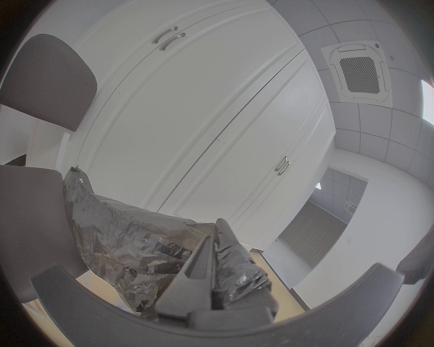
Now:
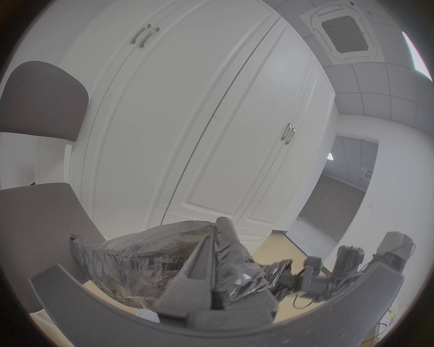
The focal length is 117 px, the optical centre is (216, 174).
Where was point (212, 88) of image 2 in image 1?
[221, 111]
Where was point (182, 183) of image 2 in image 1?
[173, 196]
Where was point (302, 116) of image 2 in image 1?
[300, 150]
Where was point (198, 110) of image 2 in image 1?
[203, 130]
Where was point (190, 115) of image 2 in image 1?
[195, 133]
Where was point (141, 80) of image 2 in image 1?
[154, 86]
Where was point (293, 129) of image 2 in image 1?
[288, 162]
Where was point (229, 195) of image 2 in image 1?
[216, 214]
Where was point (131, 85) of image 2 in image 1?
[143, 88]
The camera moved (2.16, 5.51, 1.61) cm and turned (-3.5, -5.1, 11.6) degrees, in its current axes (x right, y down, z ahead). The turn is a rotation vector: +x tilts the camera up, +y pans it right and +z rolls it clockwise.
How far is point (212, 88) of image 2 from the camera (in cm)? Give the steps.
Match in image 1: (221, 111)
Lens distortion: too large to triangulate
Depth ≈ 37.8 cm
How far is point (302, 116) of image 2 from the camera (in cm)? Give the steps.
Match in image 1: (300, 150)
Lens distortion: too large to triangulate
Depth ≈ 55.5 cm
